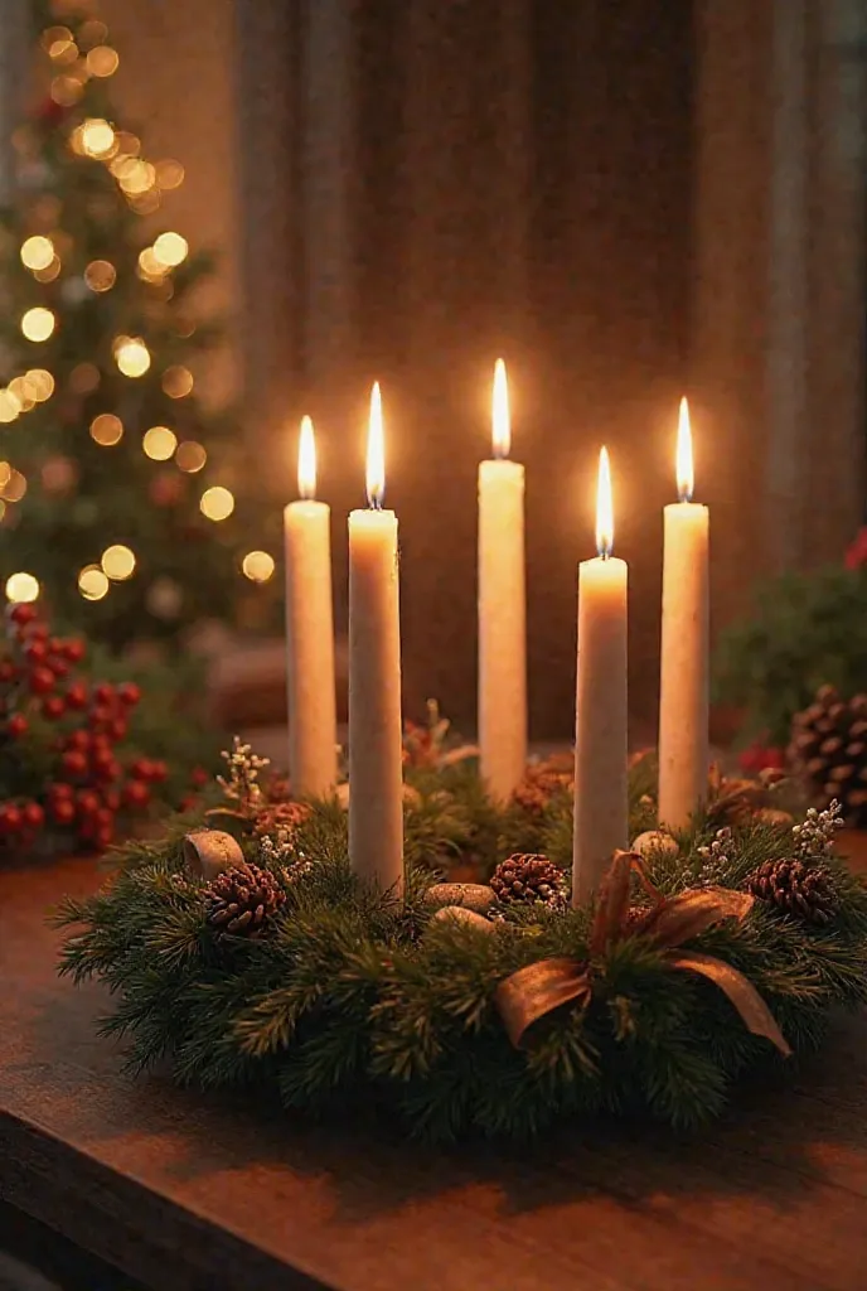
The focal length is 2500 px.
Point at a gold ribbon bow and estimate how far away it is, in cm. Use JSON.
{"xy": [644, 923], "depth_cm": 103.7}
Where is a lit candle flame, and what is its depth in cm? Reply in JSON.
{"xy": [376, 451], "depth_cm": 109.9}
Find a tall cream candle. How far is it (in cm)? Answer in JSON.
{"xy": [373, 682], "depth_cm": 108.3}
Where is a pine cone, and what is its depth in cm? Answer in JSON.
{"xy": [795, 890], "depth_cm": 108.3}
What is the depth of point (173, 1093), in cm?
107.0
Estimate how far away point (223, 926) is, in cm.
106.4
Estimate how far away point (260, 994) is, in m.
1.044
